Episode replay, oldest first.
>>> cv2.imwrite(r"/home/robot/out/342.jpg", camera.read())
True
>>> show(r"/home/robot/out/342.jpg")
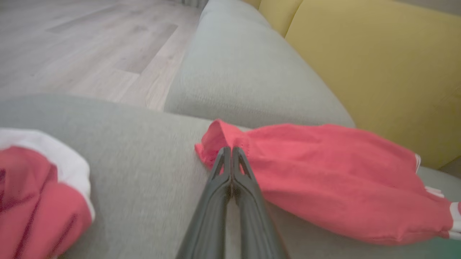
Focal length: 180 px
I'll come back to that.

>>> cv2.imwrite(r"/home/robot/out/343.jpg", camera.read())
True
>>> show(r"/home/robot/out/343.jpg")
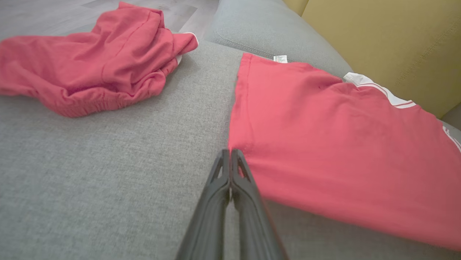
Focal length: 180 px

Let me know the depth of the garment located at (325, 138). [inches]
7.9 inches
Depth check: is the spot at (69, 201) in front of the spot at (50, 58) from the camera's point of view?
yes
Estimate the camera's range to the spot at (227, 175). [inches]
3.2 inches
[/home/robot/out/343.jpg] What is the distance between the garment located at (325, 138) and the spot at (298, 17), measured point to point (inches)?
47.6 inches
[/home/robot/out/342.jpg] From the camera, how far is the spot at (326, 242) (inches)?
7.2 inches
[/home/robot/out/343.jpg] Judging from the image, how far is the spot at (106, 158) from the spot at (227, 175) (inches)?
4.6 inches
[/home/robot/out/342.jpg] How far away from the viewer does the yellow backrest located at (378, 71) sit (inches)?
21.3 inches
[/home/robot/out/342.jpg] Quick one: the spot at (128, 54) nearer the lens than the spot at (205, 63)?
no
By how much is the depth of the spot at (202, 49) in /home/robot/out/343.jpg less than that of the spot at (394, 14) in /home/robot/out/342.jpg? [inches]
8.3 inches
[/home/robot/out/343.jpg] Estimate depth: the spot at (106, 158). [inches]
5.6 inches
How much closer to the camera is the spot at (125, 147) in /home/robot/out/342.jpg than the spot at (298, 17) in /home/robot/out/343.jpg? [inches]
36.3 inches
